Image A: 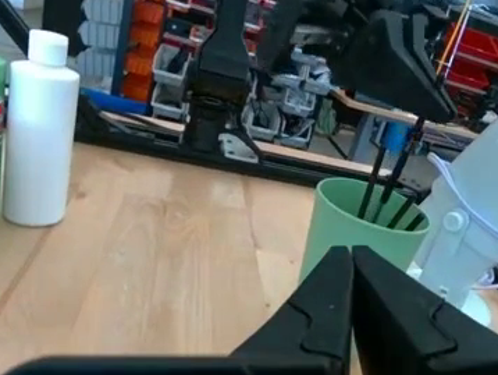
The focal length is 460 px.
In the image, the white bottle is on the left.
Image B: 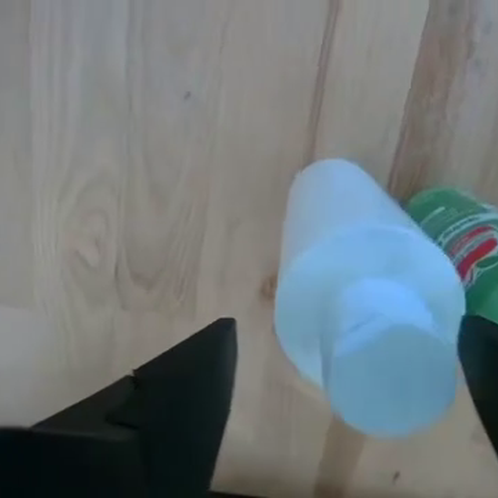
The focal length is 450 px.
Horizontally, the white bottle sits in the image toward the right.
